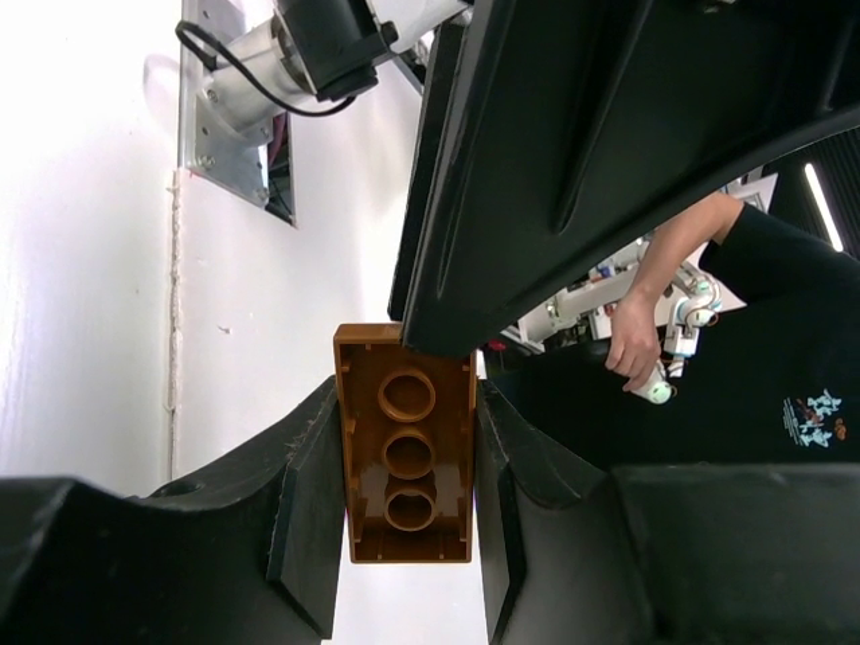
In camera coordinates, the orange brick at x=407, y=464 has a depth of 0.133 meters.
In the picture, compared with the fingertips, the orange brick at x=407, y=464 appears lower.
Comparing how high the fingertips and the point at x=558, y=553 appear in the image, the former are higher.
